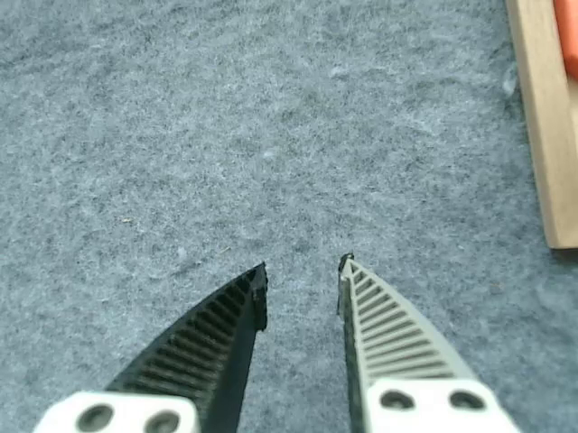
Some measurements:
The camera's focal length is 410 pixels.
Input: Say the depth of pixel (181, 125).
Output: Its depth is about 15.8 cm.
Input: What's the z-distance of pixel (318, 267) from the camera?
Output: The depth is 14.4 cm.
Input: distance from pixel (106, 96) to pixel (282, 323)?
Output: Somewhere around 11.4 cm.
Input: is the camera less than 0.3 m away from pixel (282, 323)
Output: Yes
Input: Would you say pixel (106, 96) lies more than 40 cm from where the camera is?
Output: No
